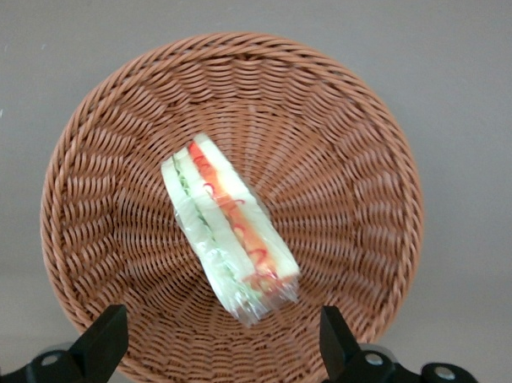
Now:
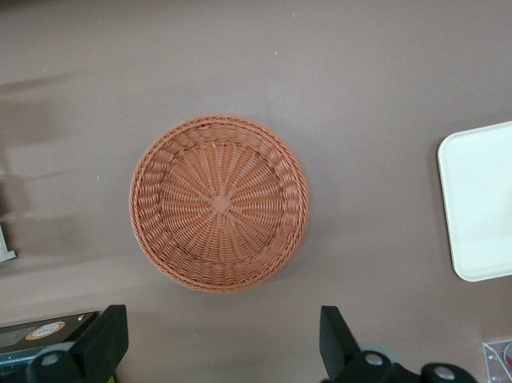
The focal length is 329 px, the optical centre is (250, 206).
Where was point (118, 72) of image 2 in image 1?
out of view
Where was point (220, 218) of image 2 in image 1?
hidden
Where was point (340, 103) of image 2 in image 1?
[504, 91]
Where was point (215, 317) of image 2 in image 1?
out of view
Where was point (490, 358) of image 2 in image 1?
out of view
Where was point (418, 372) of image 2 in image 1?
on the gripper
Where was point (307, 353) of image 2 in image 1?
out of view
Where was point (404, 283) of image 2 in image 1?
out of view
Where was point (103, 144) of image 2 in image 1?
[26, 48]
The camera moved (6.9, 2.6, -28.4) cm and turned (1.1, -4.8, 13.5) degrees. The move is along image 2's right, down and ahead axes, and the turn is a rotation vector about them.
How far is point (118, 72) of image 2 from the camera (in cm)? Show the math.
In image 1: out of view, so can't triangulate
Depth by eye: about 56.7 cm
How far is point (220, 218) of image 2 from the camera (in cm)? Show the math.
In image 1: hidden, so can't triangulate
Depth by eye: about 57.9 cm
